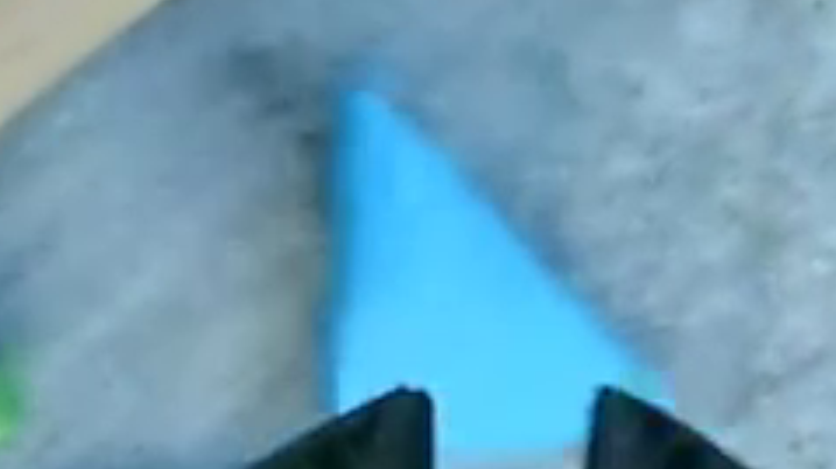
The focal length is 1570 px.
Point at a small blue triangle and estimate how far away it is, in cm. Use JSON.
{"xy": [449, 306], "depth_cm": 13.5}
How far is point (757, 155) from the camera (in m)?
0.149
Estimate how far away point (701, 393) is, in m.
0.154
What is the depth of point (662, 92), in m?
0.144
